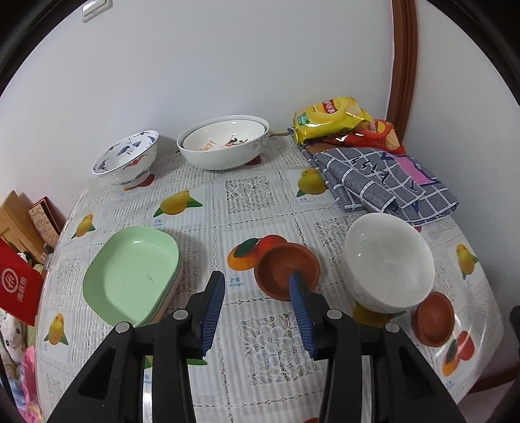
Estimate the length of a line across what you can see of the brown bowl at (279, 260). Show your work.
Real span ≈ 7.2 cm
Opposite edges: (257, 284), (316, 258)
Span in the image = √((316 - 257)² + (284 - 258)²) = 64 px
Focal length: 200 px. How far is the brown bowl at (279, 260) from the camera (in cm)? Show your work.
Depth = focal length · real span / span in the image = 200 · 7.2 / 64 = 22.5 cm
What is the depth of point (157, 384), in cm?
4.1
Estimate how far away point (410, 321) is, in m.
0.174
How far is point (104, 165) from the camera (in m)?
0.369
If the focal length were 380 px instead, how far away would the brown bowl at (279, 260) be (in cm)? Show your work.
Depth = focal length · real span / span in the image = 380 · 7.2 / 64 = 42.8 cm
